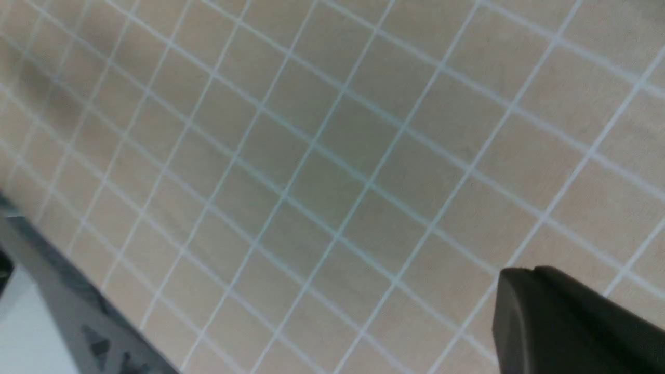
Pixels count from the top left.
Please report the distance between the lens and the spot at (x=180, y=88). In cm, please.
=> approx. 35.9 cm
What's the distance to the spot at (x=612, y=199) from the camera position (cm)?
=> approx. 25.1 cm
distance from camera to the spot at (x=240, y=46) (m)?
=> approx. 0.337 m
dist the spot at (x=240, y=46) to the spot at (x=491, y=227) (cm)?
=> approx. 21.2 cm
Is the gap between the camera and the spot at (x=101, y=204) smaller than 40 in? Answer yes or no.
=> yes
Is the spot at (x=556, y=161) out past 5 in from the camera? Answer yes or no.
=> yes
